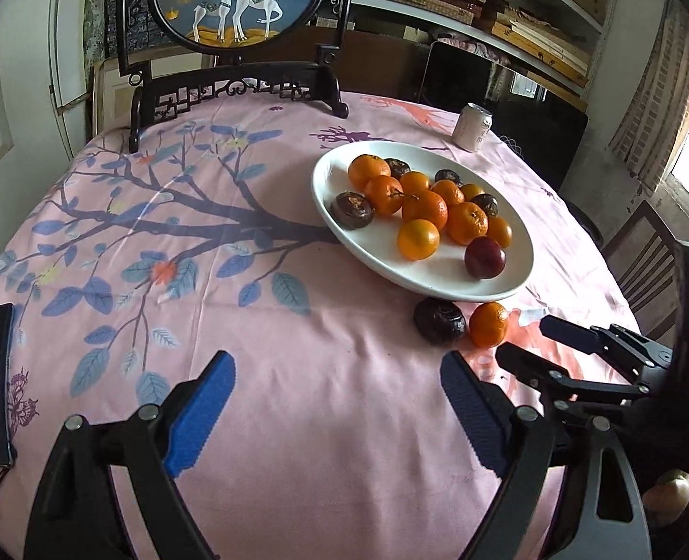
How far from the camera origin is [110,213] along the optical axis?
0.246 m

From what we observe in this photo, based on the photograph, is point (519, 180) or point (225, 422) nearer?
point (225, 422)

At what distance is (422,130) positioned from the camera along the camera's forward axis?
1.689 ft

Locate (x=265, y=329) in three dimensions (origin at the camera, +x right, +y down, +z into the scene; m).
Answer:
(-0.056, 0.036, 0.203)

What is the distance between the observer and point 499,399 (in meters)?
0.080

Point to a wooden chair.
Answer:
(646, 262)

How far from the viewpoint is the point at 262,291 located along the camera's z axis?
223 millimetres

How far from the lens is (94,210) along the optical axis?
0.803 ft

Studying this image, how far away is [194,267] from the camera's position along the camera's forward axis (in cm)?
22.3

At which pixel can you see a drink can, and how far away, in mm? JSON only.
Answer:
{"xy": [473, 127], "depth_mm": 461}

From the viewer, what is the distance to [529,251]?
0.276 meters

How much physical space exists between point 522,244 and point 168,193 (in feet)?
1.340

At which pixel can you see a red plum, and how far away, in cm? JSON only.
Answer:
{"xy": [485, 258], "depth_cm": 24.3}

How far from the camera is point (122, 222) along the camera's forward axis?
9.49 inches

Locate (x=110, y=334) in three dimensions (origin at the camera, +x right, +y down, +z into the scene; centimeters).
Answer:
(-17.8, 4.3, 16.8)

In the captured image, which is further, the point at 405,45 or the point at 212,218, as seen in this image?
the point at 405,45

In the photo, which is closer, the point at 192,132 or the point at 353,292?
the point at 353,292

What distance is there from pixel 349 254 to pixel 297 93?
16.40 inches

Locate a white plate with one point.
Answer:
[332, 195]

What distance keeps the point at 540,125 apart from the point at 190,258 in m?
1.552

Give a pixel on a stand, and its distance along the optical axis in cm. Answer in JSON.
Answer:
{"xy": [237, 43], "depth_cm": 34.4}

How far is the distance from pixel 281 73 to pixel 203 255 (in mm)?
407

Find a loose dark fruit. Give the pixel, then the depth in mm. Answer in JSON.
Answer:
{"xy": [440, 320], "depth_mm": 210}
